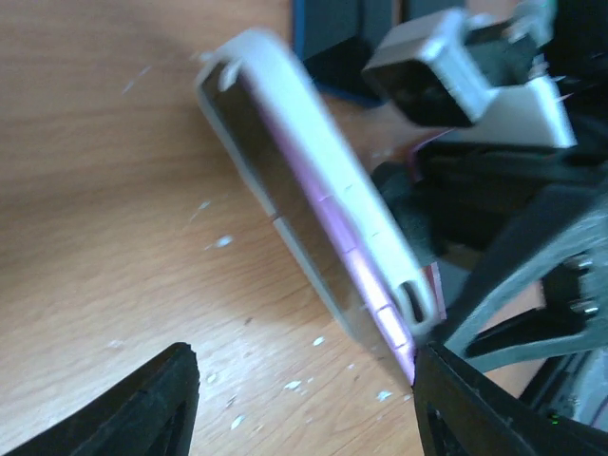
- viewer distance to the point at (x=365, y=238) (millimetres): 111
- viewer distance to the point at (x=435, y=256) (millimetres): 222
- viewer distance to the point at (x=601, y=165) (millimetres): 131
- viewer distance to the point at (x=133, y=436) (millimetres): 62
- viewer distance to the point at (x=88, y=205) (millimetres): 129
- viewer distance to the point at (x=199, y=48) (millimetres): 153
